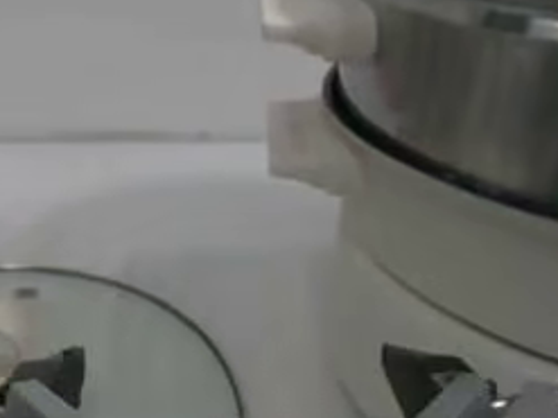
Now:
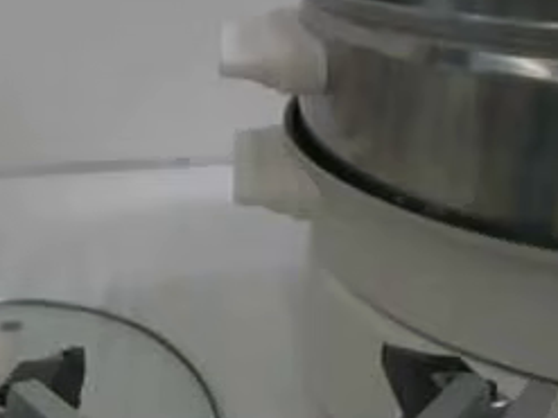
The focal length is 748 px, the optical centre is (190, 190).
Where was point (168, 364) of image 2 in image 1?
[186, 340]
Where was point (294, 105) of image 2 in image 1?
[334, 77]
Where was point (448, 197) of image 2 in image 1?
[503, 176]
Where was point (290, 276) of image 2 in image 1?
[312, 257]
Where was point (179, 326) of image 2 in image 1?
[198, 302]
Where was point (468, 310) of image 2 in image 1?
[516, 297]
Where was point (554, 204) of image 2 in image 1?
out of view
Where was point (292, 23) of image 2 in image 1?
out of view
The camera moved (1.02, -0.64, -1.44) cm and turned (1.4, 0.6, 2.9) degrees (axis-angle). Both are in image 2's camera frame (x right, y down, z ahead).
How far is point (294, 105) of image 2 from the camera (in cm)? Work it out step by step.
Same point in image 1: (334, 77)
Lens distortion: small
Without the rotation = (334, 77) rotated by (-1.4, -0.6, -2.9) degrees = (320, 89)
Shift in x = 320 − 294 = 26 px
Pixels from centre = 320 − 190 = 130 px
Depth = (focal length × move right − pixels from centre × move ahead) ÷ shift = (748 × 1.02 − 130 × (-1.44)) ÷ 26 = (762.96 − (-187.2)) ÷ 26 = 950.16 ÷ 26 = 36.5 cm
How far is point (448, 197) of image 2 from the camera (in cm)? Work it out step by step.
Same point in image 1: (503, 176)
Lens distortion: small
Without the rotation = (503, 176) rotated by (-1.4, -0.6, -2.9) degrees = (493, 179)
Shift in x = 493 − 448 = 45 px
Pixels from centre = 493 − 190 = 303 px
Depth = (focal length × move right − pixels from centre × move ahead) ÷ shift = (748 × 1.02 − 303 × (-1.44)) ÷ 45 = (762.96 − (-436.32)) ÷ 45 = 1199.28 ÷ 45 = 26.7 cm
